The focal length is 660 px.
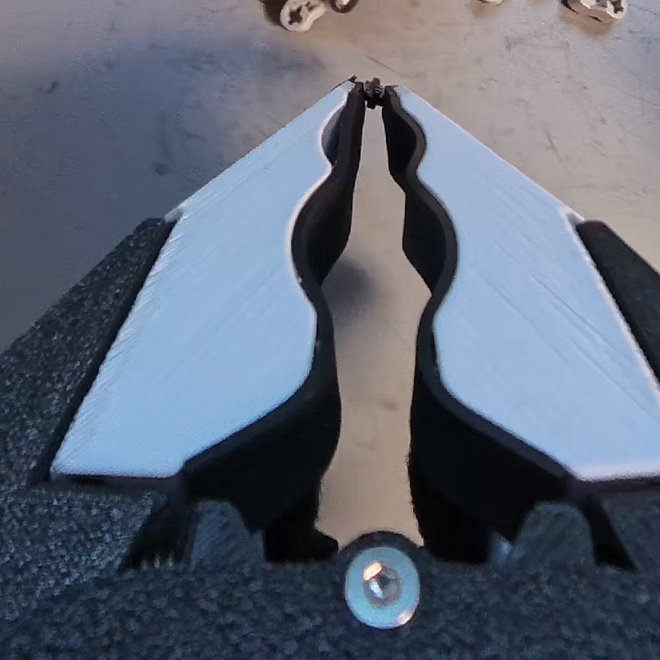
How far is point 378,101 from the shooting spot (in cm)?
14.0

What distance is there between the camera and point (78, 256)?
0.529ft

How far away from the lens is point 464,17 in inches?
6.37

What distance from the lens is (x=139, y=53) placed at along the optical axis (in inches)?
6.30

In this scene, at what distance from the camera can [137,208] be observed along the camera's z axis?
16.1cm

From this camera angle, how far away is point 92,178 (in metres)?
0.161
